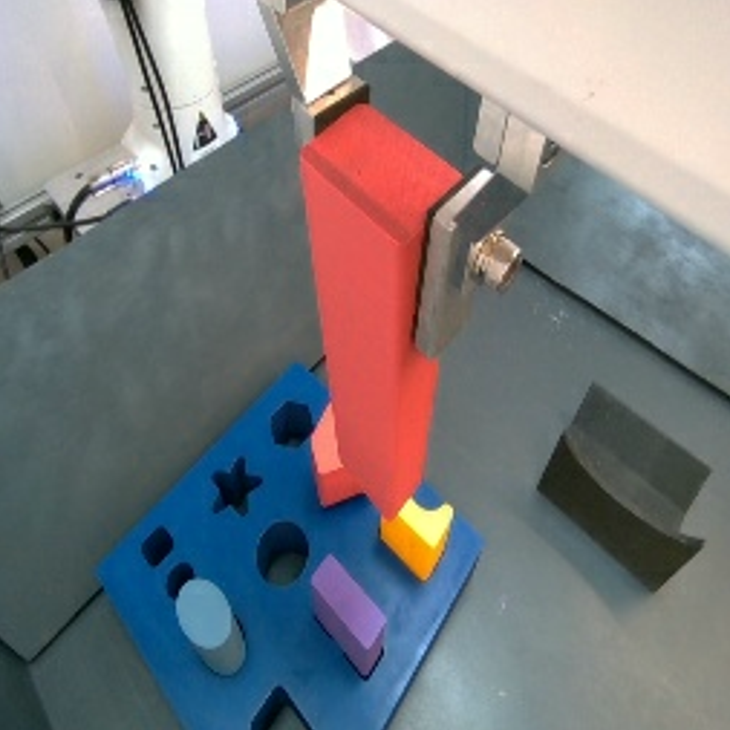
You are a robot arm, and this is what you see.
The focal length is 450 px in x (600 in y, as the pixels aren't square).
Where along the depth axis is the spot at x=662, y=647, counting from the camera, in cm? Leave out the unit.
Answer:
39.0
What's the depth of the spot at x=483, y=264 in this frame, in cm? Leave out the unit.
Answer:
11.2
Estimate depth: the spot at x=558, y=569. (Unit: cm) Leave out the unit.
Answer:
42.1
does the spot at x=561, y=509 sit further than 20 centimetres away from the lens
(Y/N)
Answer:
Y
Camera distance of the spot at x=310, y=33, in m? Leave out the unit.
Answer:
0.118
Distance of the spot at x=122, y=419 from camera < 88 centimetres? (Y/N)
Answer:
Y
